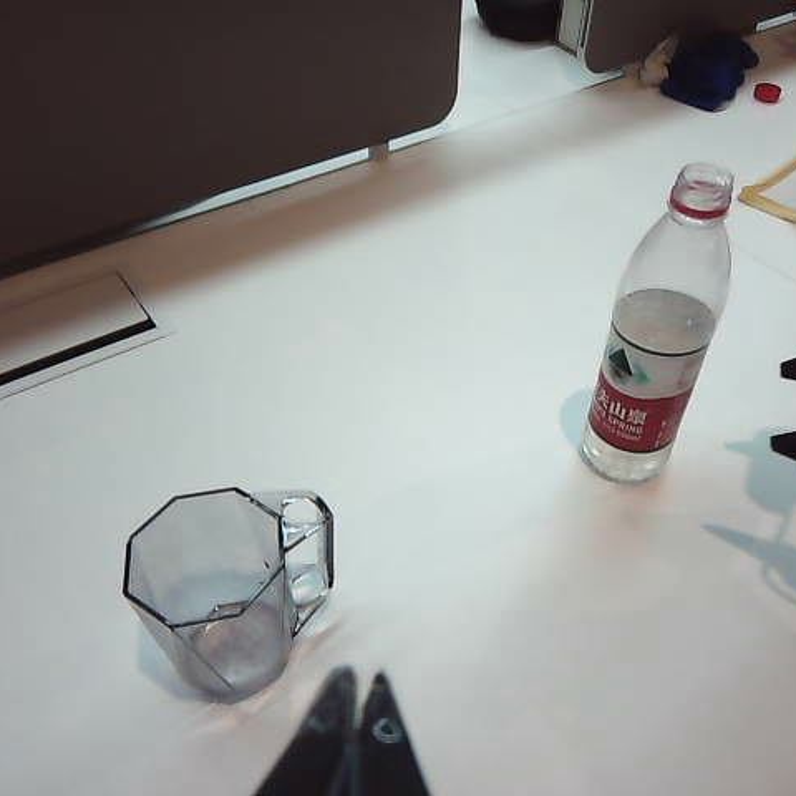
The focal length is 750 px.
Sideways distance, fingertips to the bottle? (in millimetres) Roughly is fine. Write numbers in words. right one hundred forty-four millimetres
Sideways distance, fingertips to the mug? (in millimetres) Roughly is fine. Write numbers in words. left one hundred nineteen millimetres
how far forward along the gripper's pointing direction is the bottle relative to the finger tips
(in millimetres) Roughly is fine. Write numbers in words. three hundred forty-eight millimetres
Given the gripper's current pointing direction, how far ahead of the fingertips is the mug? (in millimetres) Roughly is fine. Write numbers in words. two hundred eighty-two millimetres
